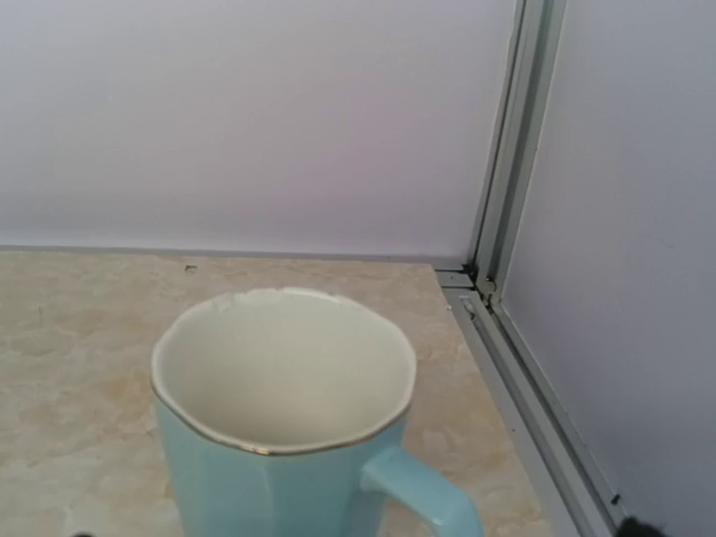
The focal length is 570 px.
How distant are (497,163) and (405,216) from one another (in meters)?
0.093

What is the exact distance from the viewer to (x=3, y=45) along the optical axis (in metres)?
0.394

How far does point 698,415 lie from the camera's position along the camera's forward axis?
0.852 feet

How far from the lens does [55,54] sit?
40.4 centimetres

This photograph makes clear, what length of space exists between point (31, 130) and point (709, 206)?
485 mm

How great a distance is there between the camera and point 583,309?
0.382 meters

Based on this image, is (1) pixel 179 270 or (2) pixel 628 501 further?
(1) pixel 179 270

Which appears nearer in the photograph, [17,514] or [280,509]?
[280,509]

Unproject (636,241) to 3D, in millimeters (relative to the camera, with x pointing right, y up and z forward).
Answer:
(172, 17, 324)

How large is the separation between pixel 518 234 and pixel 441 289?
0.093 metres

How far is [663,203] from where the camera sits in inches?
11.69

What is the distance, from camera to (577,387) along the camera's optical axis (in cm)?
38.1

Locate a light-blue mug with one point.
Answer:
[280, 448]

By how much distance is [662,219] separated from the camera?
29.8cm

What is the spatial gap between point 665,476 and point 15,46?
0.540 metres

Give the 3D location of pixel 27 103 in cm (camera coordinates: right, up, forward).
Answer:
(-26.6, 13.5, 41.9)

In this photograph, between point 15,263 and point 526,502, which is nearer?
point 526,502

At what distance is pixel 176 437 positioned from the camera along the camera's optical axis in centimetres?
15.6
